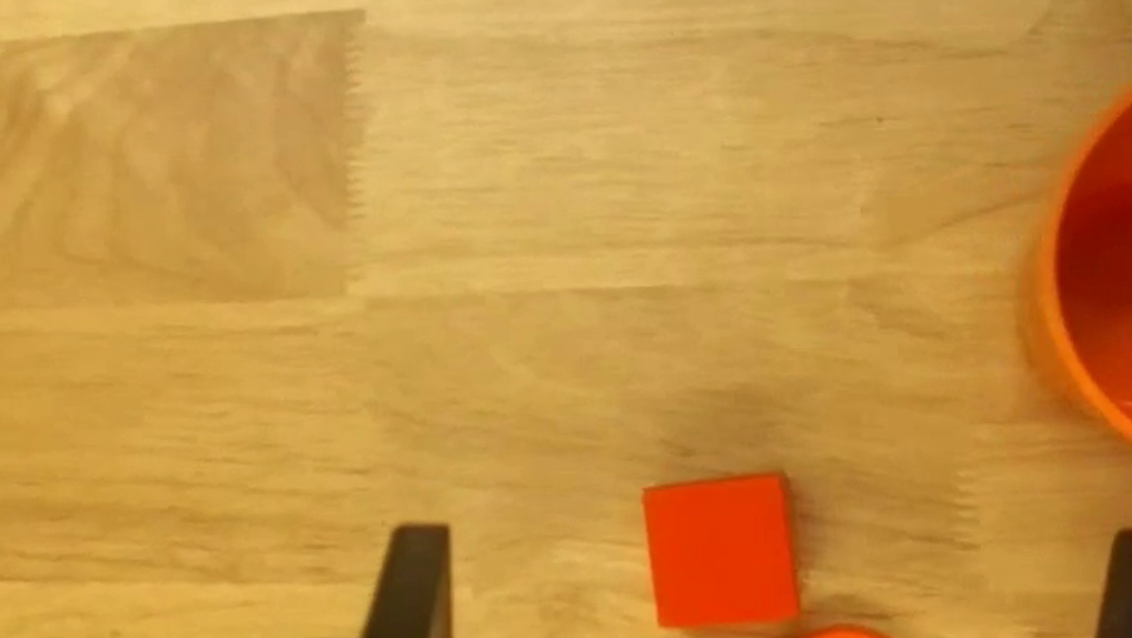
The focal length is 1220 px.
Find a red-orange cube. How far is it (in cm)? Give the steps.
Position in the image: (714, 520)
Opposite edges: (713, 481), (728, 623)
Span in pixels = √((728 − 713)² + (623 − 481)²) = 143 px
Actual span ≈ 3.2 cm
Depth = focal length × actual span ÷ span in pixels = 1220 × 3.2 ÷ 143 = 27.3 cm
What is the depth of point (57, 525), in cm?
34.1
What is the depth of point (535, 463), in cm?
31.4
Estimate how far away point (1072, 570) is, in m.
0.288
